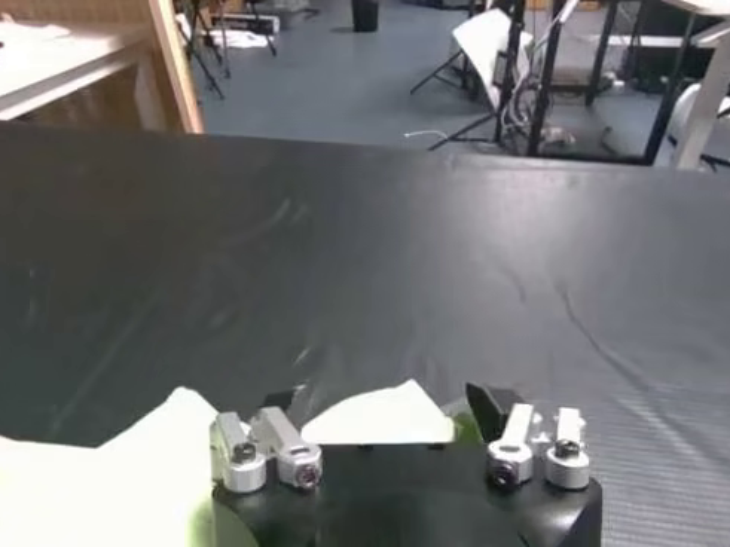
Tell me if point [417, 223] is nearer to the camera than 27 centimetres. No.
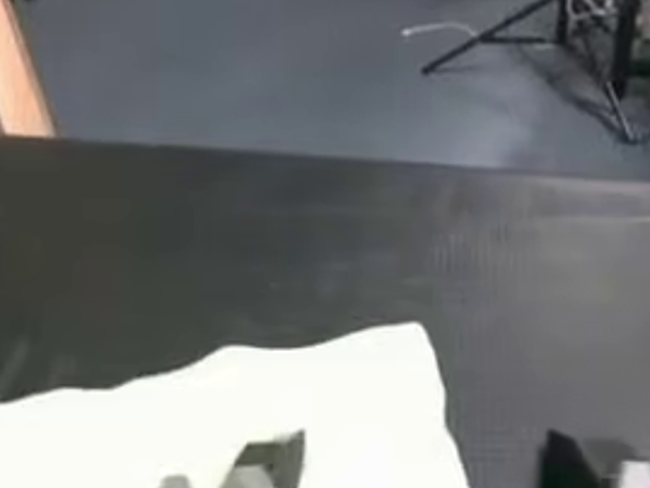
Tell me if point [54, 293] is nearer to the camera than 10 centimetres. No.
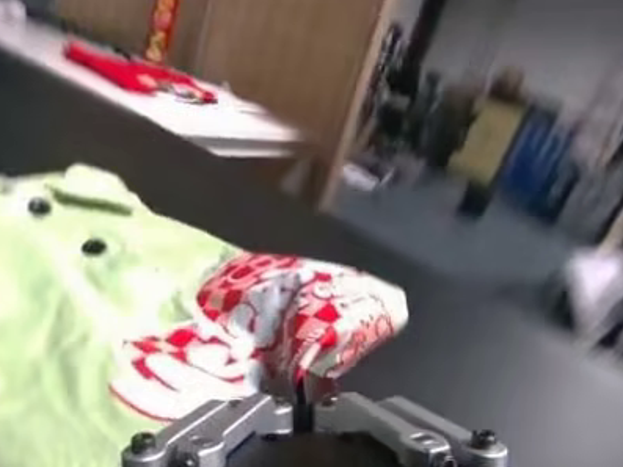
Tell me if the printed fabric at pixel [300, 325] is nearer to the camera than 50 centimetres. Yes.
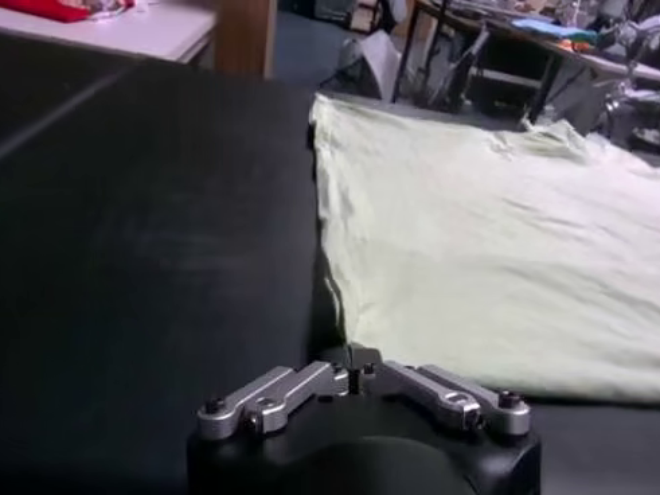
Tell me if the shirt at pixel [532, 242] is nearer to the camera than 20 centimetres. No.
